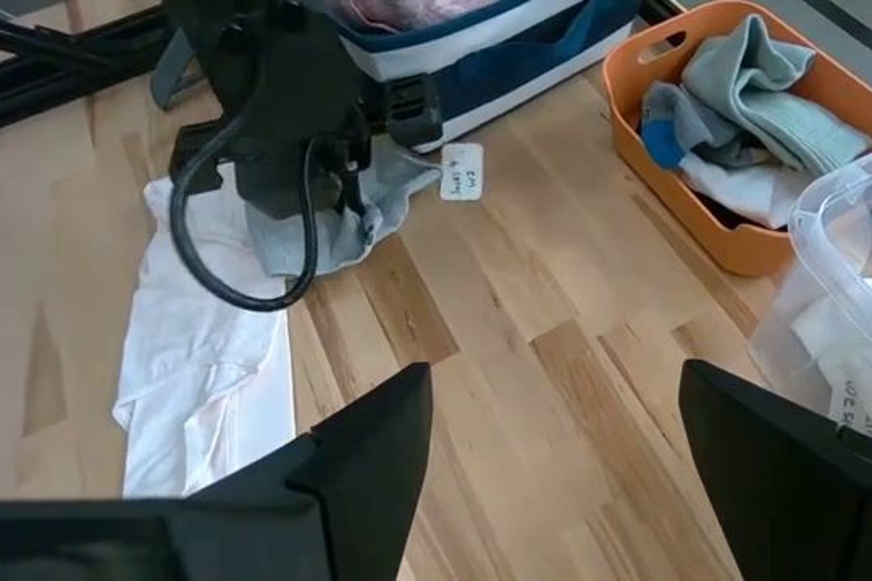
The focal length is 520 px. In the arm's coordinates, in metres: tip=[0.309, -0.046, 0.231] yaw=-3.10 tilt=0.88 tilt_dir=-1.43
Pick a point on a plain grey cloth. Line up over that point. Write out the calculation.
Plain grey cloth: pixel (399, 175)
Going straight down, the gripper lands at: (584, 518)
Gap right in the image ~ -0.137 m
Gap up in the image ~ 0.268 m
Image right, in the arm's axes = (cos(yaw), sin(yaw)) = (cos(-3.10), sin(-3.10)) = (-0.999, -0.042)
Image up, in the arm's axes = (-sin(yaw), cos(yaw)) = (0.042, -0.999)
Move = gap right * image right + gap up * image up = -0.137 * (-0.999, -0.042) + 0.268 * (0.042, -0.999) = (0.148, -0.262) m
Target = tip + move = (0.309, -0.046) + (0.148, -0.262) = (0.457, -0.308) m
Distance to move = sqrt(0.148**2 + (-0.262)**2) = 0.301 m
Lined up to begin with (within 0.02 m)? 0.301 >= 0.02, so no
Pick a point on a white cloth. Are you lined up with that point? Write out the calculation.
White cloth: pixel (758, 191)
Going straight down, the gripper lands at: (584, 518)
Gap right in the image ~ 0.133 m
Gap up in the image ~ 0.202 m
Image right, in the arm's axes = (cos(yaw), sin(yaw)) = (cos(-3.10), sin(-3.10)) = (-0.999, -0.042)
Image up, in the arm's axes = (-sin(yaw), cos(yaw)) = (0.042, -0.999)
Move = gap right * image right + gap up * image up = 0.133 * (-0.999, -0.042) + 0.202 * (0.042, -0.999) = (-0.124, -0.207) m
Target = tip + move = (0.309, -0.046) + (-0.124, -0.207) = (0.185, -0.253) m
Distance to move = sqrt((-0.124)**2 + (-0.207)**2) = 0.241 m
Lined up (within 0.02 m)? 0.241 >= 0.02, so no
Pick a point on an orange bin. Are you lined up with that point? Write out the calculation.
Orange bin: pixel (751, 249)
Going straight down, the gripper lands at: (584, 518)
Gap right in the image ~ 0.123 m
Gap up in the image ~ 0.160 m
Image right, in the arm's axes = (cos(yaw), sin(yaw)) = (cos(-3.10), sin(-3.10)) = (-0.999, -0.042)
Image up, in the arm's axes = (-sin(yaw), cos(yaw)) = (0.042, -0.999)
Move = gap right * image right + gap up * image up = 0.123 * (-0.999, -0.042) + 0.160 * (0.042, -0.999) = (-0.116, -0.165) m
Target = tip + move = (0.309, -0.046) + (-0.116, -0.165) = (0.193, -0.211) m
Distance to move = sqrt((-0.116)**2 + (-0.165)**2) = 0.202 m
Lined up (within 0.02 m)? 0.202 >= 0.02, so no
